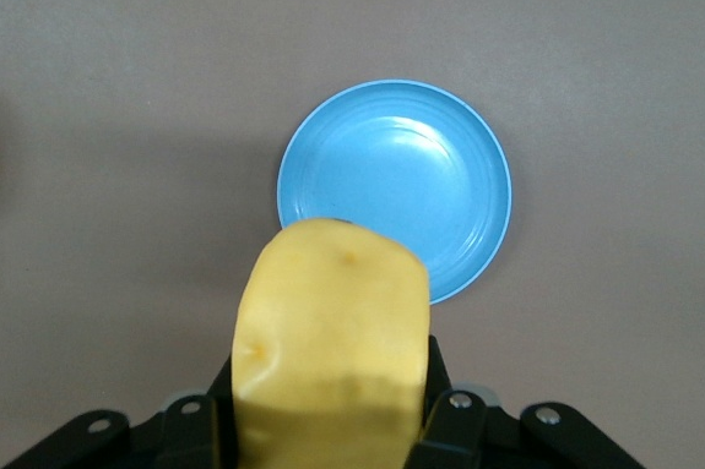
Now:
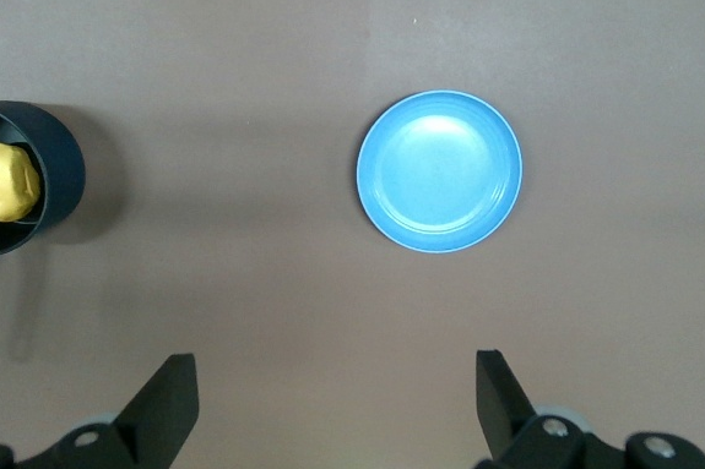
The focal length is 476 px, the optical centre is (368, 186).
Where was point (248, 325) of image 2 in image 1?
[126, 369]
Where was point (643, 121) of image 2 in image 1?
[697, 158]
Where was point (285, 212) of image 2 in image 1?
[186, 225]
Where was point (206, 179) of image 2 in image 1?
[92, 169]
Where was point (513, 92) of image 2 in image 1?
[510, 96]
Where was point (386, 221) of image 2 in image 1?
hidden
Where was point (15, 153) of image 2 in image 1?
out of view
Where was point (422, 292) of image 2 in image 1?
hidden
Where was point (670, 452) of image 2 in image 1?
on the gripper
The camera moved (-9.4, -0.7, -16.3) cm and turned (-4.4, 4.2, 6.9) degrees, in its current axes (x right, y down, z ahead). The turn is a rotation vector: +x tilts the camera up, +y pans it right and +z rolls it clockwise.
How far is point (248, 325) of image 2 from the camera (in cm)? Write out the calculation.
Match in image 1: (126, 369)
Lens distortion: small
Without the rotation = (126, 369) rotated by (4.4, -4.2, -6.9) degrees = (110, 364)
Disparity in x = 110 - 248 = -138 px
Pixels from centre = 110 - 368 = -258 px
Depth = (focal length · move right - pixels from centre · move ahead) / disparity = (476 · (-9.4) - (-258) · (-16.3)) / (-138) = (-4474.4 - 4205.4) / (-138) = -8679.8 / (-138) = 62.9 cm
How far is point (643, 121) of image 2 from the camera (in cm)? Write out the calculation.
Match in image 1: (697, 158)
Lens distortion: small
Without the rotation = (697, 158) rotated by (4.4, -4.2, -6.9) degrees = (643, 87)
Disparity in y = 87 - 121 = -34 px
Pixels from centre = 87 - 186 = -99 px
Depth = (focal length · move down - pixels from centre · move ahead) / disparity = (476 · (-0.7) - (-99) · (-16.3)) / (-34) = (-333.2 - 1613.7) / (-34) = -1946.9 / (-34) = 57.3 cm
